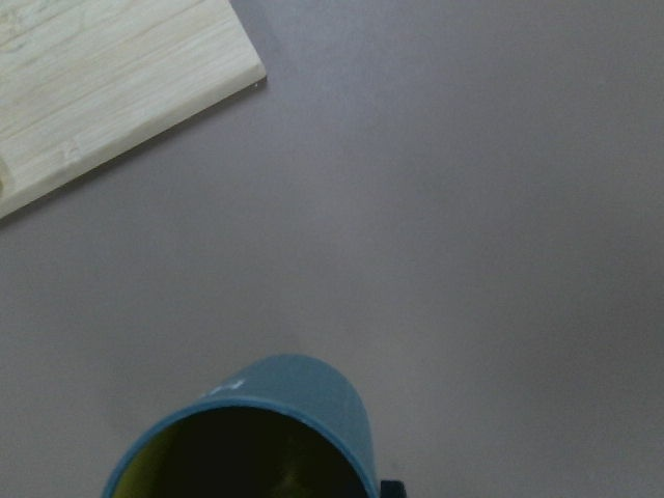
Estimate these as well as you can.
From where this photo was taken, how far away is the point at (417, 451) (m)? 0.298
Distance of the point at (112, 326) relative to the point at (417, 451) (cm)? 21.6
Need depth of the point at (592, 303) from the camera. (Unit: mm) 300
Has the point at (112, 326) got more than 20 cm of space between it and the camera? yes
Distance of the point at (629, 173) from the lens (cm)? 30.8
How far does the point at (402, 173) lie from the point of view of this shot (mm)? 320
